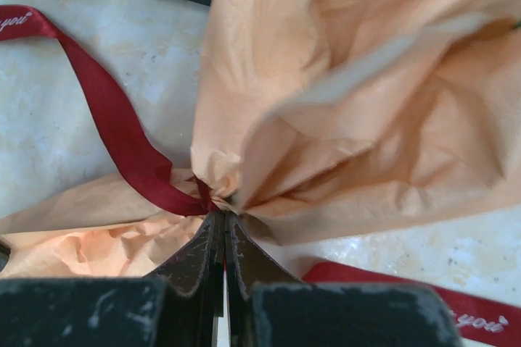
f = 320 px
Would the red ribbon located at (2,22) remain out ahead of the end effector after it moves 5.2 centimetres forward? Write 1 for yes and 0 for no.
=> 1
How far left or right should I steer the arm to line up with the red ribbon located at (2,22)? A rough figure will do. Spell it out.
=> left by fifteen centimetres
